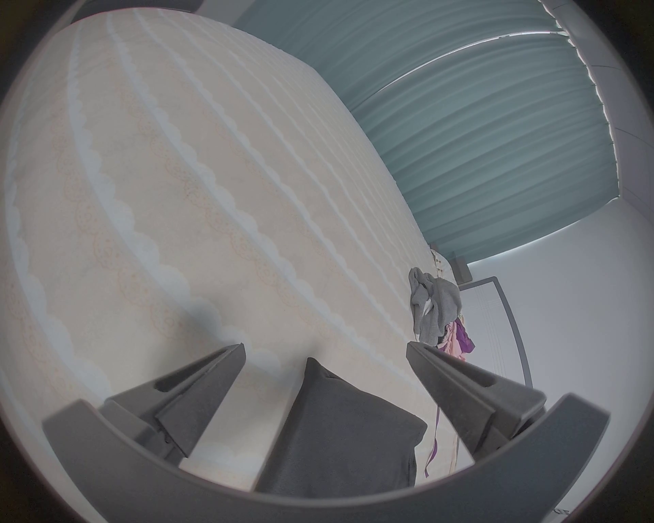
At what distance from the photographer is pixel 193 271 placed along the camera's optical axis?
0.331 feet

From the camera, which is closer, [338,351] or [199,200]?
[199,200]

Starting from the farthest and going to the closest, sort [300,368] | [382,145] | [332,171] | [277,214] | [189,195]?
[382,145] → [332,171] → [277,214] → [300,368] → [189,195]

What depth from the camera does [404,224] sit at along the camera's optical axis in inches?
26.75

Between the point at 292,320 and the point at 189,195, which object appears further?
the point at 292,320

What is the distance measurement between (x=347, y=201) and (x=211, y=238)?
255mm

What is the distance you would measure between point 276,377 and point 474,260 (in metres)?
1.957

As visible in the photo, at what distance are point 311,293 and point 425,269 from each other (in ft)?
2.411

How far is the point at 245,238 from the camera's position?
0.452ft

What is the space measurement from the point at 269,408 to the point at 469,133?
165.7cm

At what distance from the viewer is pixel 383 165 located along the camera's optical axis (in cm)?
91.1

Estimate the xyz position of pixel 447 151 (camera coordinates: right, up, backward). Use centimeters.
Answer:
(88.8, 81.8, -100.9)

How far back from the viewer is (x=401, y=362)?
0.284 m

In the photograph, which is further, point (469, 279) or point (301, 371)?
point (469, 279)

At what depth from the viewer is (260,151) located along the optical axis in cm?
18.0

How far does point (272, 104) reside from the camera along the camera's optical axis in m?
0.233

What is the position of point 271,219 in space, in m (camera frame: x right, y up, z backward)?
(-0.054, 0.042, -0.166)

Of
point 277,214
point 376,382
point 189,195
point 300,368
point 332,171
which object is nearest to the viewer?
point 189,195

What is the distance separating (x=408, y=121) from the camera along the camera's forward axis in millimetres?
992

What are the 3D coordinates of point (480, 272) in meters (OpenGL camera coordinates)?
(1.372, -0.093, -1.267)

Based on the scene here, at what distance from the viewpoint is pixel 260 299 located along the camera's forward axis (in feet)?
0.435

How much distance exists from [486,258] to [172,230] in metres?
2.043

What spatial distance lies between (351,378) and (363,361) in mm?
33
